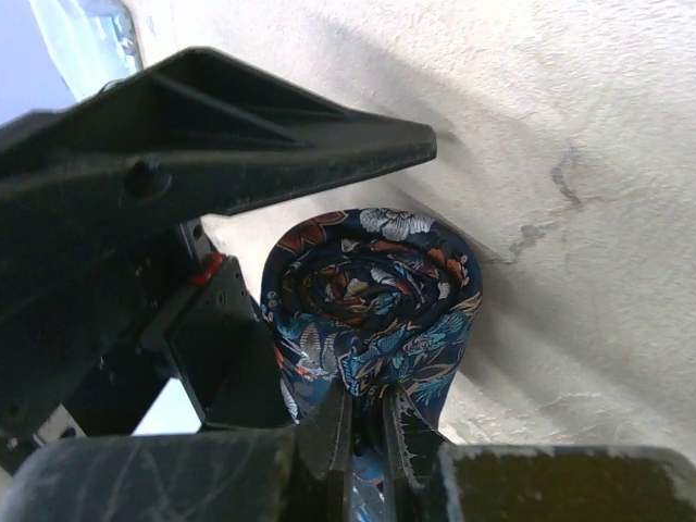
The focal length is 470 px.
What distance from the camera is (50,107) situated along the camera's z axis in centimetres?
69.0

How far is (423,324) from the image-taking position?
0.456ft

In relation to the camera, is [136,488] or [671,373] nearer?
[136,488]

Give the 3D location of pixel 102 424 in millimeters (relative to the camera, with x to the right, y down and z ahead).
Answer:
(-80, 53, 158)

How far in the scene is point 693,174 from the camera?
0.09 metres

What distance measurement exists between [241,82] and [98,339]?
3.34 inches

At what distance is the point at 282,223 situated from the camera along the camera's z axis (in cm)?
29.3

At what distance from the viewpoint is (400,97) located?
0.16m

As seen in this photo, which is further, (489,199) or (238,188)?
(489,199)

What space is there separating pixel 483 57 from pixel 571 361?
0.301 feet

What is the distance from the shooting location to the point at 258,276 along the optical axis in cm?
38.0

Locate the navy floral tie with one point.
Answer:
(372, 288)

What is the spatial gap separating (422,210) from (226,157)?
81mm

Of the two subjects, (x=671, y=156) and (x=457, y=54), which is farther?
(x=457, y=54)

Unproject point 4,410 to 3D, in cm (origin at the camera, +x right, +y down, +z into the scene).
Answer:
(-7.5, 3.3, 10.7)

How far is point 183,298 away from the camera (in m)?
0.17

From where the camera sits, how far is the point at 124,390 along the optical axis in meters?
0.16

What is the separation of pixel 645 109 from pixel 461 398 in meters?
0.14
